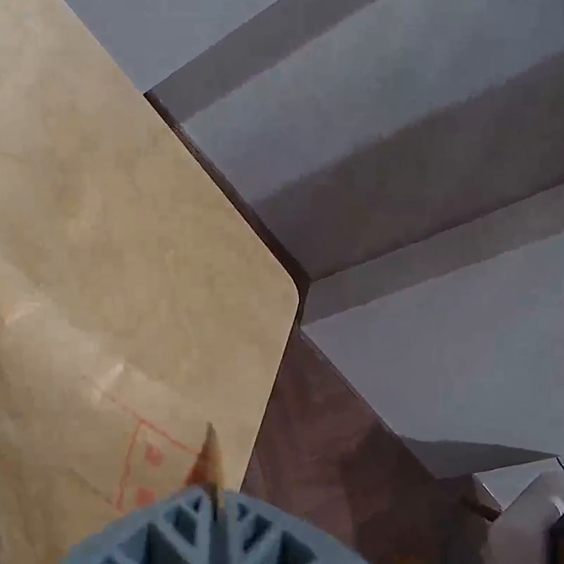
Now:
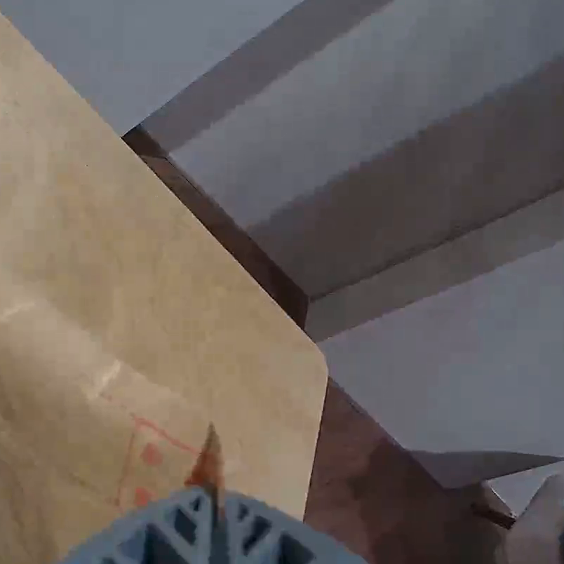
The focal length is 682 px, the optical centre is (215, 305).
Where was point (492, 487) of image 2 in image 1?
[481, 480]
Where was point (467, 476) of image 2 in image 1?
[458, 467]
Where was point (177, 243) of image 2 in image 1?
[153, 157]
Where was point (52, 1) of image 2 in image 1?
out of view
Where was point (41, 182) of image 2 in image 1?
[23, 78]
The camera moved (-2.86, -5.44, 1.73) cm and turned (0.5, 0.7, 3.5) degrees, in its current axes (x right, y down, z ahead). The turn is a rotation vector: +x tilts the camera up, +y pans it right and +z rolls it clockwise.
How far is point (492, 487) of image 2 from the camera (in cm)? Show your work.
Match in image 1: (481, 480)
Lens distortion: too large to triangulate
Depth by eye ≈ 222.8 cm
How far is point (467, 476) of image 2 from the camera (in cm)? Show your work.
Match in image 1: (458, 467)
Lens distortion: small
With the camera's turn undone = (458, 467) rotated by (-0.5, -0.7, -3.5) degrees = (459, 458)
Disparity in y = 458 - 476 = -18 px
Pixels from centre = 458 - 305 = 153 px
Depth = (focal length × move down - pixels from centre × move ahead) / disparity = (682 × (-5.44) - 153 × 1.73) / (-18) = (-3710.08 - 264.69) / (-18) = -3974.77 / (-18) = 220.8 cm
